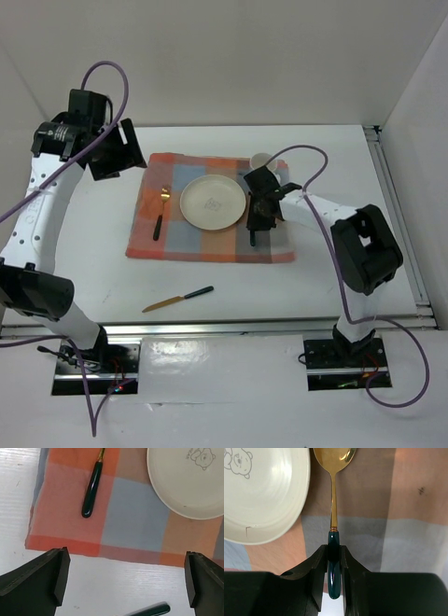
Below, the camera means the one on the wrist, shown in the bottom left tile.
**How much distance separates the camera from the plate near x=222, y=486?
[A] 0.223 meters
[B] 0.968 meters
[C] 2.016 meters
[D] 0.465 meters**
D

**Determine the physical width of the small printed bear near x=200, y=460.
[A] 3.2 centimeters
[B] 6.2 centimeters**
A

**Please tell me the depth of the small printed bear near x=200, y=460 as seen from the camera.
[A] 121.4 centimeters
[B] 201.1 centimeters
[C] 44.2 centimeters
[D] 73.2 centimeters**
C

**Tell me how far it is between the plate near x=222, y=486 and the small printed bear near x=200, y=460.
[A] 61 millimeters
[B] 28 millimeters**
A

